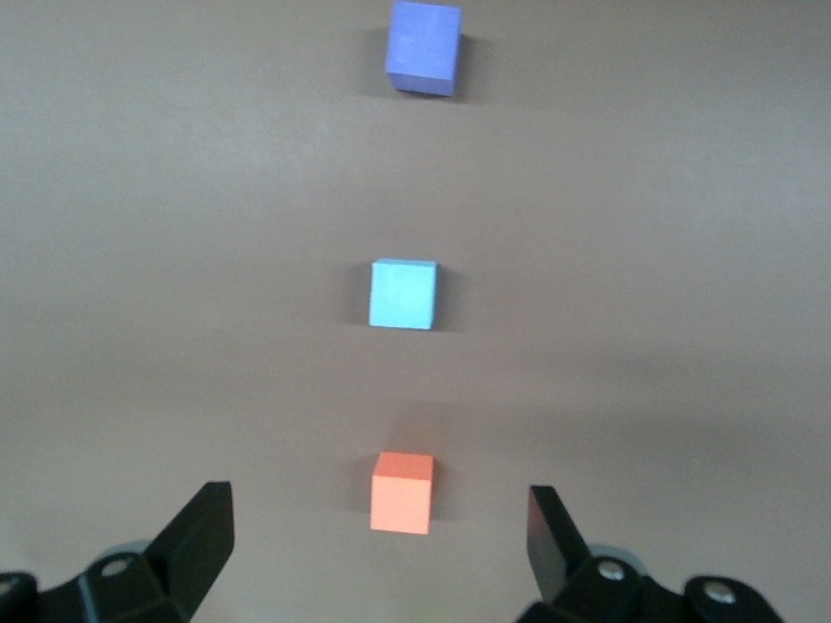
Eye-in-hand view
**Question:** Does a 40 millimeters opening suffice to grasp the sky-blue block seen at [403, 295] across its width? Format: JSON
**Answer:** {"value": false}

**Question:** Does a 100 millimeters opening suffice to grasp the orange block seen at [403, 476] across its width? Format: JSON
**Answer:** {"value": true}

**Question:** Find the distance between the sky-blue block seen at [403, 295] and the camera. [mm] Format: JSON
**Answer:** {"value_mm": 472}

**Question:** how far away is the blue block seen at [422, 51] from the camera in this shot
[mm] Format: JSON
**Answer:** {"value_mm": 438}

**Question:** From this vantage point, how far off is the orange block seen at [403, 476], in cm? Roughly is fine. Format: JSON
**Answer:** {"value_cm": 53}

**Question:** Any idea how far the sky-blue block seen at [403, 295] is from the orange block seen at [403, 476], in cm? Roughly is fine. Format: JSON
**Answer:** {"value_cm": 20}

